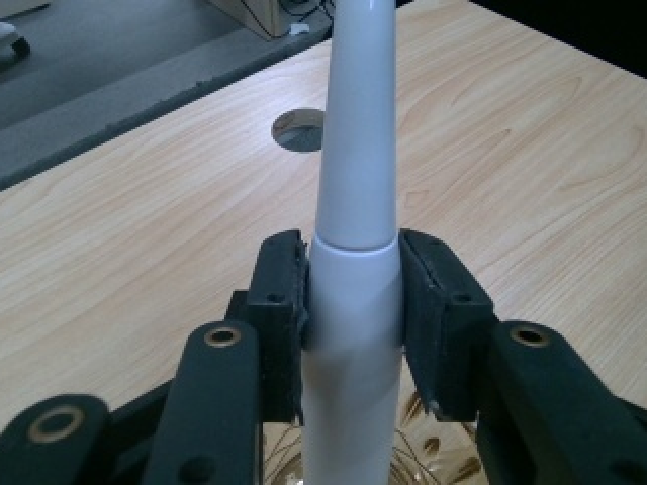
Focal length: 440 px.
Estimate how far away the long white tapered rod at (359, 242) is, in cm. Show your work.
Actual size ≈ 1.7 cm
Edge pixels: (315, 241), (395, 244)
Size in the image = √((395 − 315)² + (244 − 241)²) = 80 px
Depth = focal length × actual size ÷ size in the image = 440 × 1.7 ÷ 80 = 9.3 cm
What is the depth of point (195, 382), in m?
0.061
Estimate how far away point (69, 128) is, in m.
1.275
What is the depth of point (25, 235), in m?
0.273
